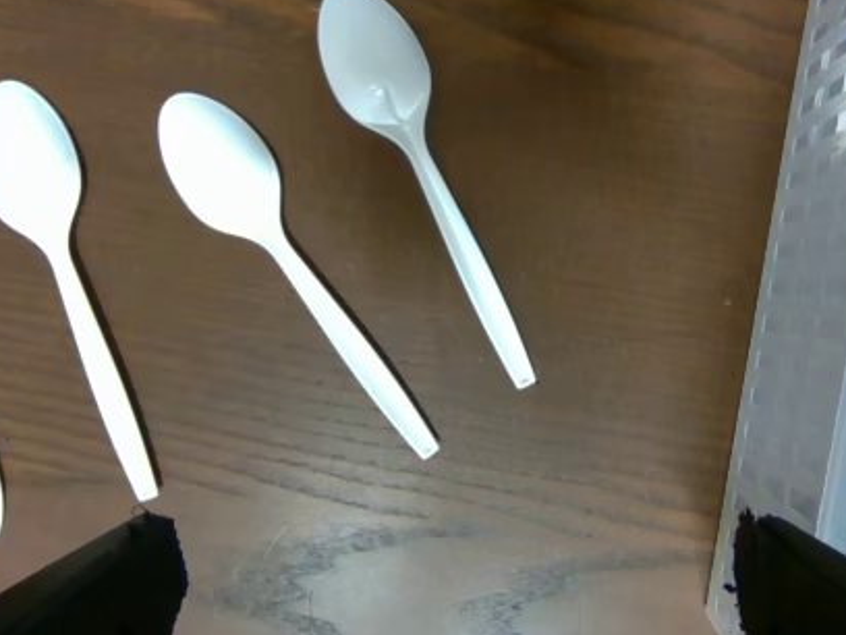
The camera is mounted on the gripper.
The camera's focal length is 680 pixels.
The move that takes the tool tip to the white plastic utensil located at 27,164, in its own frame, is 161 mm to the left, 11 mm up and 182 mm forward.
In the gripper's camera frame, the direction toward the white spoon located at 374,61 is up.
The side offset from the fingertips to the white spoon located at 374,61 works out to 29 mm to the left.
In the pointing direction, the distance still to close between the jaws and the white spoon located at 374,61 is 200 mm.
